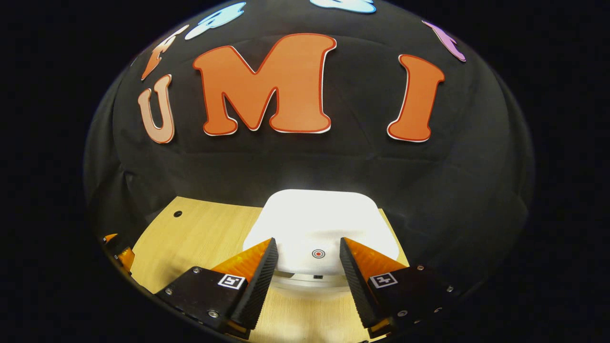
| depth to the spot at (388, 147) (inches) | 15.4 |
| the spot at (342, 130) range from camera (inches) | 14.4 |
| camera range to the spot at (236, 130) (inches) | 14.5 |
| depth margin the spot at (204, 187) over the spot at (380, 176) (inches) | 4.2 |
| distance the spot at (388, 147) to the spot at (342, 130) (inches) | 6.0 |
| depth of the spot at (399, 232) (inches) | 23.9 |
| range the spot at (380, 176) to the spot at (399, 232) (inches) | 16.0 |
